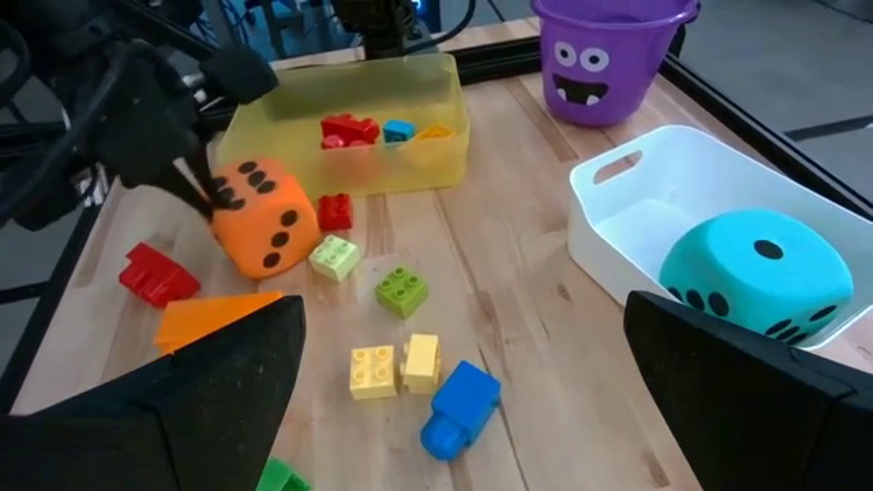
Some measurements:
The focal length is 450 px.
Operator: Hand placement for shoving the orange foam die at column 263, row 217 toward the gripper: right or left side of it, from the camera's view?
Robot: left
Operator: A box must be placed so both the orange foam die at column 263, row 217 and the green block at column 400, row 288 are to its left in the image. Which one should it sit just beside, the green block at column 400, row 288 or the orange foam die at column 263, row 217?
Robot: the green block
